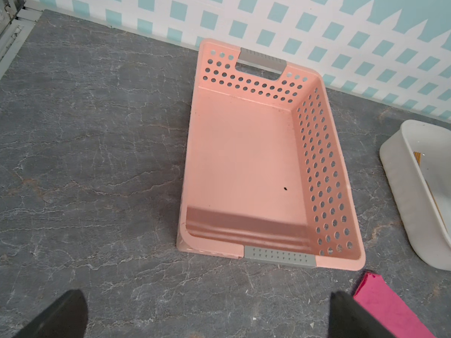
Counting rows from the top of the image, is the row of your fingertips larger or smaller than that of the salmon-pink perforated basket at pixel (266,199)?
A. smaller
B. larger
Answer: B
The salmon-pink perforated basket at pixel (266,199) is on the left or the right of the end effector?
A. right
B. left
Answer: A
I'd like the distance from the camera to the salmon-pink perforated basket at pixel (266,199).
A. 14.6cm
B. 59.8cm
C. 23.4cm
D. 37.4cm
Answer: D
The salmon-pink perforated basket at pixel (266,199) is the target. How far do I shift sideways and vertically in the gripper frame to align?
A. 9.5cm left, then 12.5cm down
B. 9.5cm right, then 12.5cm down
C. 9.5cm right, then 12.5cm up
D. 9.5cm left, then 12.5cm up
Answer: B
